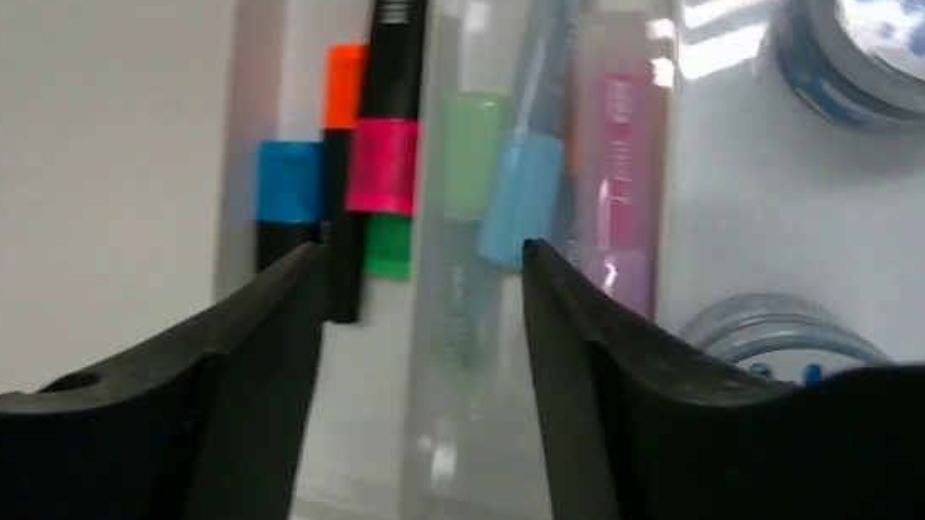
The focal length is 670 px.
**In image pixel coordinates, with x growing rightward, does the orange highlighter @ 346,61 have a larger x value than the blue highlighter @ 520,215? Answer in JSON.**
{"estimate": "no"}

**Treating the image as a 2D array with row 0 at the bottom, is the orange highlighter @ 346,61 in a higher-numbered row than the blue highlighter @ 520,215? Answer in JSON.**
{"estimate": "yes"}

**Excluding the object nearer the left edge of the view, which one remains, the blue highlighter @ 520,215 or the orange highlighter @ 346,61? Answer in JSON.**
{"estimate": "the blue highlighter"}

